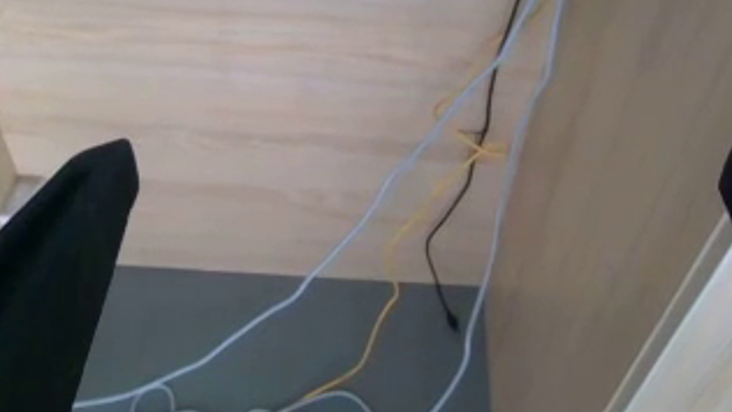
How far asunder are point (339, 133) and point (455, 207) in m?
0.160

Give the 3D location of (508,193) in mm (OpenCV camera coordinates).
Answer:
(149, -14, 791)

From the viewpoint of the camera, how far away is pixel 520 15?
0.634 m

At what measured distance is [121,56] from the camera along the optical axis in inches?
27.36

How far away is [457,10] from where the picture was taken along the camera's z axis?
25.14 inches

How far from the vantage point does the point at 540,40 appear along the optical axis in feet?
2.137

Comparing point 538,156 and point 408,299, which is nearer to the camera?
point 538,156

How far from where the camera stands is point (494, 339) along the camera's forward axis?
32.55 inches

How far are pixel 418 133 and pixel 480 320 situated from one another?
0.866 ft

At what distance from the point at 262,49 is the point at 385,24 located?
115mm

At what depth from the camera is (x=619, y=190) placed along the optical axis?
1.585 ft

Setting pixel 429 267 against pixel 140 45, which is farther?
pixel 429 267

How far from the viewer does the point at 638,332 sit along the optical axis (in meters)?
0.445

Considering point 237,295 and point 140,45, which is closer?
point 140,45

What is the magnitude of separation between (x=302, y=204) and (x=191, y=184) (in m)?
0.122

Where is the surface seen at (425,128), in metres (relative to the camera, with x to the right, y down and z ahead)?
(0.058, -0.076, 0.740)

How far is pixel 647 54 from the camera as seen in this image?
1.481ft

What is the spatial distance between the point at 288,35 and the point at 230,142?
148 mm

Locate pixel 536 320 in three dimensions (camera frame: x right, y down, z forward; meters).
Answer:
(0.151, 0.101, 0.670)

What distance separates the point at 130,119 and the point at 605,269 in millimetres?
484

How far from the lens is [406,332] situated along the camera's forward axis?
889 millimetres
